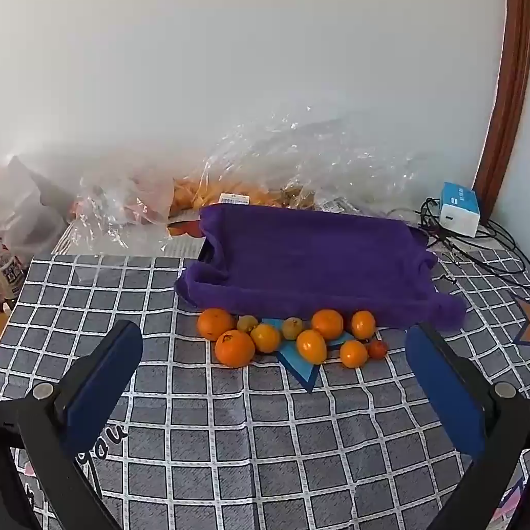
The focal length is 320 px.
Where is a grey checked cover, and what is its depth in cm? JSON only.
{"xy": [204, 451], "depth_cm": 23.2}
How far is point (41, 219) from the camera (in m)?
0.529
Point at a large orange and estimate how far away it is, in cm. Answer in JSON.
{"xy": [326, 321], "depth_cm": 35.3}
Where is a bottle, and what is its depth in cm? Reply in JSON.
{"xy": [5, 269], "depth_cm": 40.0}
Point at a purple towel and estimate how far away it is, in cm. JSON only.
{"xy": [267, 261], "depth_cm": 46.8}
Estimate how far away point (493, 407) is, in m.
0.057
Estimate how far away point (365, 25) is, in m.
0.506
